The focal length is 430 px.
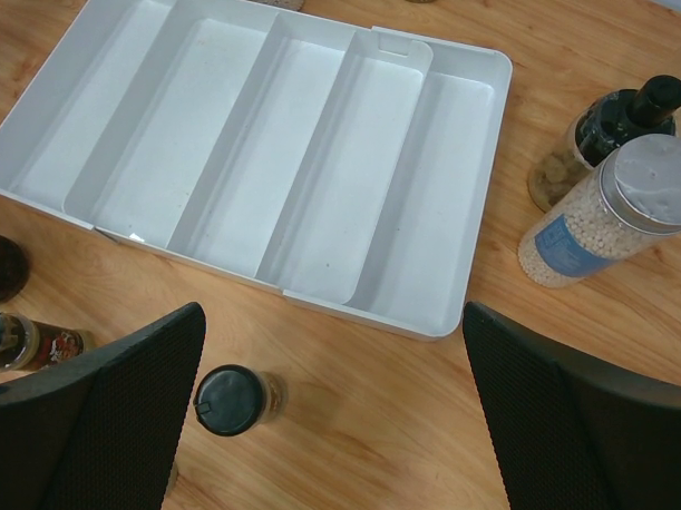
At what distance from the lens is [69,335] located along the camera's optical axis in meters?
0.34

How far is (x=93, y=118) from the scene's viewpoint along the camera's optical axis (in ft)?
1.42

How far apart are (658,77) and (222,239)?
33.9 cm

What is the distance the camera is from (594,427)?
76 mm

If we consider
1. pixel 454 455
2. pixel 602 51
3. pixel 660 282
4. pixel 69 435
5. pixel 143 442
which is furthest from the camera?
pixel 602 51

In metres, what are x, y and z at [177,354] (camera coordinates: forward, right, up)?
(0.125, -0.047, -0.029)

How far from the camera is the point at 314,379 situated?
35.5 cm

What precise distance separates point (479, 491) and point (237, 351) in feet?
0.72

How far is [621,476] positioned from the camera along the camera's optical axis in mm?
69

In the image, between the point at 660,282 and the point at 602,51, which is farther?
the point at 602,51

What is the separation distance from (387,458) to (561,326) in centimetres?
18.0

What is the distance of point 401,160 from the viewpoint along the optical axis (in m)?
0.41

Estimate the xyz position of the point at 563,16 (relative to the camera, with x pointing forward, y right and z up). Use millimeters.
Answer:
(455, 237, 254)

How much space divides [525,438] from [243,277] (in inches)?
10.75

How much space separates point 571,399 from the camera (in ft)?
0.27

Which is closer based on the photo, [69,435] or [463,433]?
[69,435]

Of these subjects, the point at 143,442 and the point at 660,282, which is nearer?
the point at 143,442

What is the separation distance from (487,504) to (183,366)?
29.5 centimetres

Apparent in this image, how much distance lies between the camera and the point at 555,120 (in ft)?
1.37

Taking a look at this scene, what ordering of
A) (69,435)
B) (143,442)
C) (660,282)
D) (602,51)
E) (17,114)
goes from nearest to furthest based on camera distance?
1. (69,435)
2. (143,442)
3. (660,282)
4. (17,114)
5. (602,51)

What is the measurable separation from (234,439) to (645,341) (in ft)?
1.14

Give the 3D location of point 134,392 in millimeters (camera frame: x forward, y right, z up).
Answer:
(98, -47, -32)

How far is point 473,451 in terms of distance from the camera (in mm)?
334
